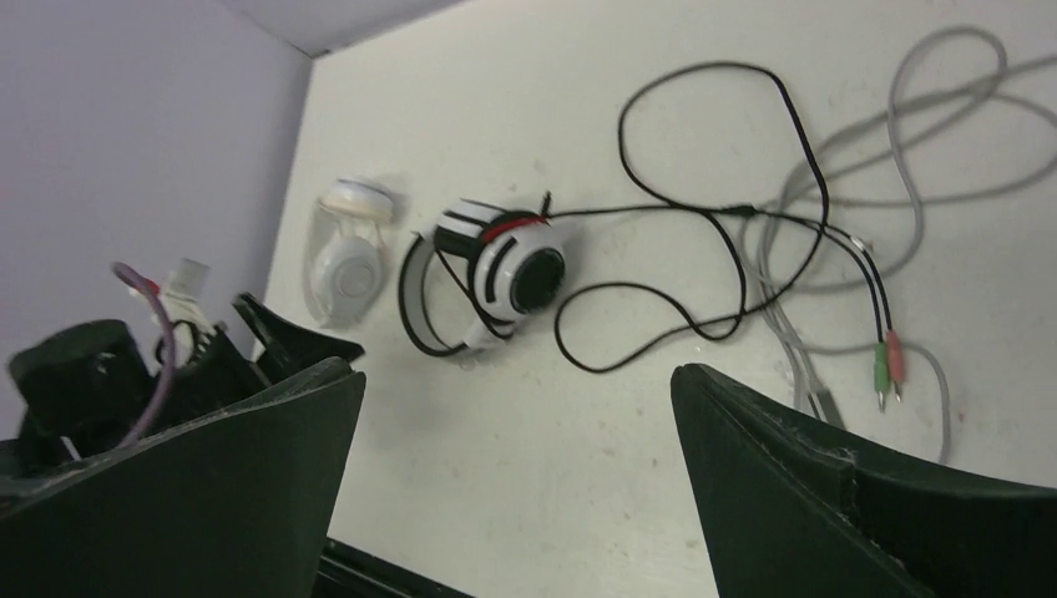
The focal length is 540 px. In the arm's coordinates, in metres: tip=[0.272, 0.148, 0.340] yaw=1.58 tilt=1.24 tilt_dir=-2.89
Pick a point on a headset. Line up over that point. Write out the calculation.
Headset: at (507, 242)
Where the gripper would land: (764, 425)
Error right in the picture ≈ -0.172 m
Error up in the picture ≈ 0.157 m
Picture right, in the arm's axes = (cos(yaw), sin(yaw)) = (cos(1.58), sin(1.58)) = (-0.009, 1.000)
Picture up, in the arm's axes = (-sin(yaw), cos(yaw)) = (-1.000, -0.009)
Move = error right × picture right + error up × picture up = -0.172 × (-0.009, 1.000) + 0.157 × (-1.000, -0.009) = (-0.155, -0.173) m
Target = tip + move = (0.272, 0.148) + (-0.155, -0.173) = (0.117, -0.025) m
Length of the move = √((-0.155)² + (-0.173)²) = 0.232 m
Lined up before the move (within 0.02 m)? 0.232 ≥ 0.02, so no
